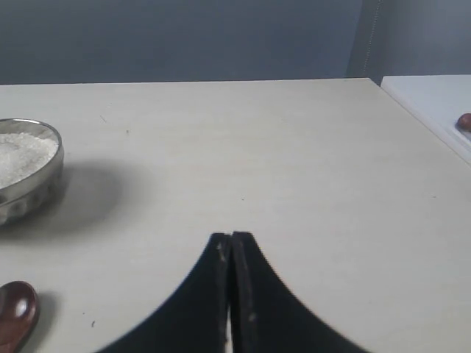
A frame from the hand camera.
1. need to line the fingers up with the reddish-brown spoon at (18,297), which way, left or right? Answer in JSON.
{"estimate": "left"}
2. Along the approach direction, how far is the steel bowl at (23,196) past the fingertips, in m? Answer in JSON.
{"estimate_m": 0.194}
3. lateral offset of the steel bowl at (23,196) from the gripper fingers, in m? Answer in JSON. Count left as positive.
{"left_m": 0.184}
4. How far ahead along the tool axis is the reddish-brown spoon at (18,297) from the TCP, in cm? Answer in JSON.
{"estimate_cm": 12.7}
